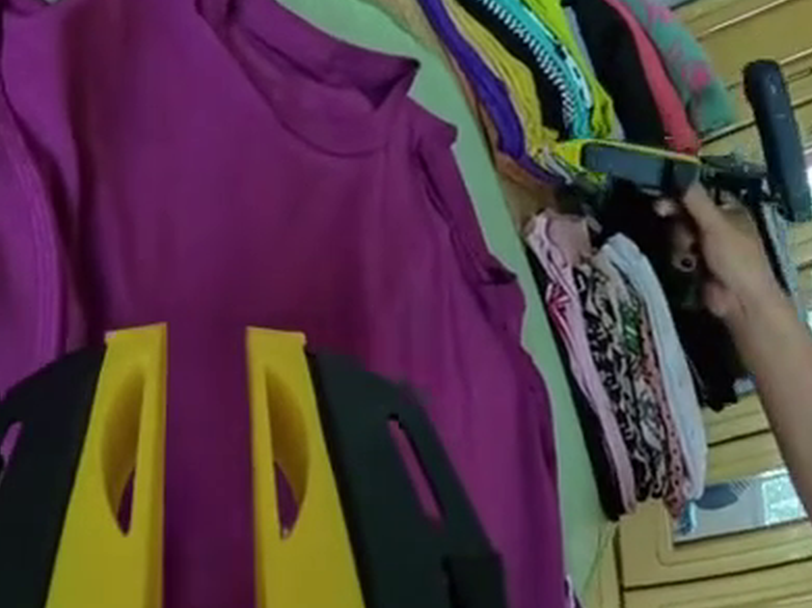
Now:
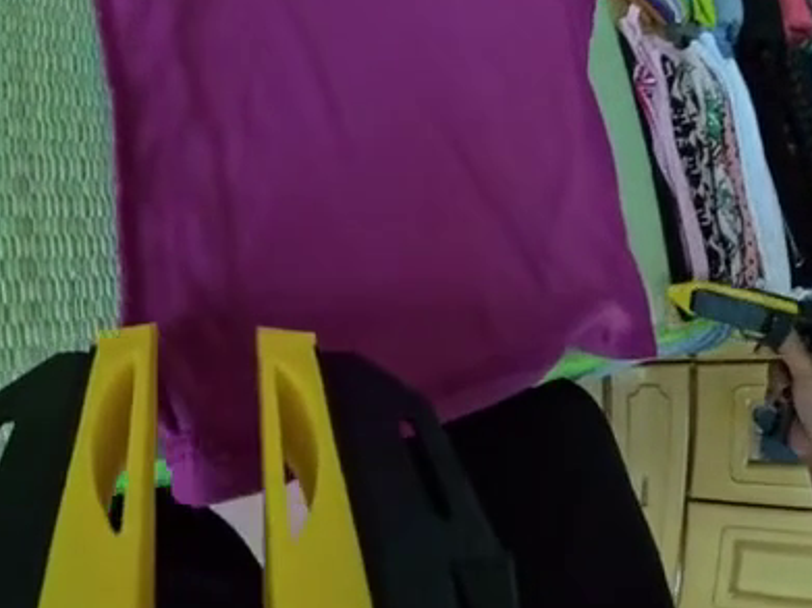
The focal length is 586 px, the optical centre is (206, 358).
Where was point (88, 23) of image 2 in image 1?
out of view
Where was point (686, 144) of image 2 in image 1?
[603, 358]
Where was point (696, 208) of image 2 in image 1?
[619, 422]
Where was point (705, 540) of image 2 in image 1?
out of view
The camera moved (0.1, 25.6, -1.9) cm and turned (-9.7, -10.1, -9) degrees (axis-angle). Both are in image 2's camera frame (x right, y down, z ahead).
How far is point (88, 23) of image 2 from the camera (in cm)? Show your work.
In image 1: out of view, so can't triangulate
Depth by eye ≈ 21.5 cm
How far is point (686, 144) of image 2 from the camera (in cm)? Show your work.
In image 1: (603, 358)
Lens distortion: too large to triangulate
Depth by eye ≈ 55.8 cm
